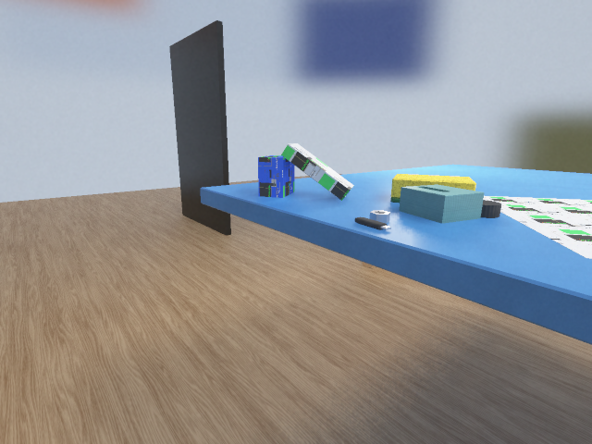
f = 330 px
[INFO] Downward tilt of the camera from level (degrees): 14
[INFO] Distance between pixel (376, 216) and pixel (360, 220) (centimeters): 2.0
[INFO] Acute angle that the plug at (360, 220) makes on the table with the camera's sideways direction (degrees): 56
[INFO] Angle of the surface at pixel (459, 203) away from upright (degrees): 0
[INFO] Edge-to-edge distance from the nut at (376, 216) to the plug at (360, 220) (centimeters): 0.7
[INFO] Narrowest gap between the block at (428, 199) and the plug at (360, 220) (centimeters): 7.0
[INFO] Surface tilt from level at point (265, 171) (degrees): 90
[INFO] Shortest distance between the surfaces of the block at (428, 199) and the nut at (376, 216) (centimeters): 4.7
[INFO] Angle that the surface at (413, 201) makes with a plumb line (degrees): 0
